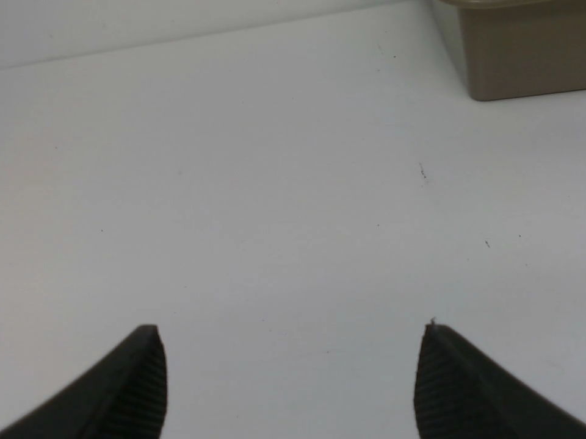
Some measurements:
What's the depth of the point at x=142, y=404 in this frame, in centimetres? 10 cm
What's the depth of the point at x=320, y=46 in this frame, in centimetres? 51 cm
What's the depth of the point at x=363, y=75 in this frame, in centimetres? 47 cm
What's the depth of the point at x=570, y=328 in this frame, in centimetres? 27 cm
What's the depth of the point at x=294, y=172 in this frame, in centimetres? 39 cm
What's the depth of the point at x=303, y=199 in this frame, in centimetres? 37 cm
